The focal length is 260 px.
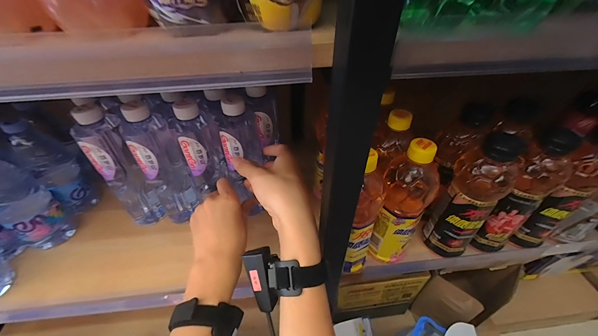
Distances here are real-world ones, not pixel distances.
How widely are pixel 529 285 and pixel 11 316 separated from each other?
1104 millimetres

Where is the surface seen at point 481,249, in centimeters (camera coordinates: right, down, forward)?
(30.7, 13.7, 44.5)

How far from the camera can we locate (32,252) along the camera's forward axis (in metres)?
0.448

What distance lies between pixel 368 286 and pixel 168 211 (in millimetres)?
411

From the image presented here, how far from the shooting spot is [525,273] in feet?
2.372

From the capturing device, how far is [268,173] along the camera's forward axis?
0.319 metres

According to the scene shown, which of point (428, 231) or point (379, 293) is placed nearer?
point (428, 231)

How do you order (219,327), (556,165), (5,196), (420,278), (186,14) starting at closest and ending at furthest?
(186,14)
(219,327)
(556,165)
(5,196)
(420,278)

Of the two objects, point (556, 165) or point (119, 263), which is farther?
point (119, 263)

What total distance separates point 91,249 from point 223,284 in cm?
30.4

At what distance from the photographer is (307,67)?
7.48 inches

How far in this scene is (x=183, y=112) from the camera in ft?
1.181

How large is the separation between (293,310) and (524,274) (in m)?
0.783

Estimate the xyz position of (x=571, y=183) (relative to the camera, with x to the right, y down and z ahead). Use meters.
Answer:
(0.367, 0.021, 0.356)

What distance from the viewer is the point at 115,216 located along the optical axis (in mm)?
506

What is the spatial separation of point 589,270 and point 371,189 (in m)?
0.871

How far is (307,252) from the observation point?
0.928 ft

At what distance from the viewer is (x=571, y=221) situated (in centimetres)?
42.9

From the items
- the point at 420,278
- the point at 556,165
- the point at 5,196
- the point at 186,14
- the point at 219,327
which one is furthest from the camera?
the point at 420,278

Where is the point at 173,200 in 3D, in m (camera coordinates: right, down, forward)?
(-0.221, 0.058, 0.467)

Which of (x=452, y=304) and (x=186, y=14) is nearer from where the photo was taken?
(x=186, y=14)

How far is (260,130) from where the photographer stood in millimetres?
438

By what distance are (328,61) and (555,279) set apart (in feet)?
3.013
